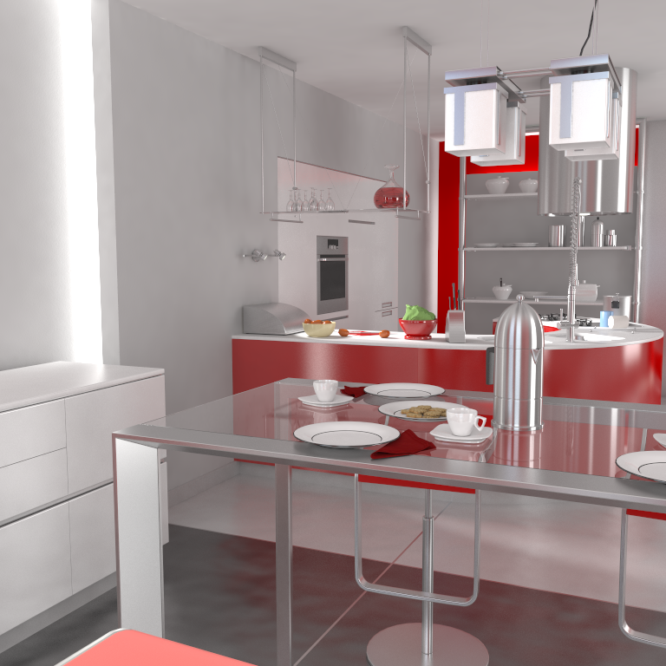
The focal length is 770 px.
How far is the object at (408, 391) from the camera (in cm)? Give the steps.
Edge pixels: (364, 388), (444, 392)
Physical span ≈ 21.2 cm
Span in pixels = sqrt((444 - 364)^2 + (392 - 388)^2) = 80 px
Depth = focal length * physical span / span in pixels = 770 * 21.2 / 80 = 204.1 cm
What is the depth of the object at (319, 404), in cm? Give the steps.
Edge pixels: (299, 400), (353, 399)
Physical span ≈ 13.7 cm
Span in pixels = sqrt((353 - 299)^2 + (400 - 399)^2) = 54 px
Depth = focal length * physical span / span in pixels = 770 * 13.7 / 54 = 195.4 cm
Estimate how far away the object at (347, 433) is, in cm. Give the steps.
Edge pixels: (294, 435), (399, 435)
Physical span ≈ 21.3 cm
Span in pixels = 399 - 294 = 105 px
Depth = focal length * physical span / span in pixels = 770 * 21.3 / 105 = 156.2 cm
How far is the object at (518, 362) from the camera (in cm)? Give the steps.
Edge pixels: (520, 294), (517, 430)
Physical span ≈ 29.6 cm
Span in pixels = sqrt((520 - 517)^2 + (430 - 294)^2) = 136 px
Depth = focal length * physical span / span in pixels = 770 * 29.6 / 136 = 167.6 cm
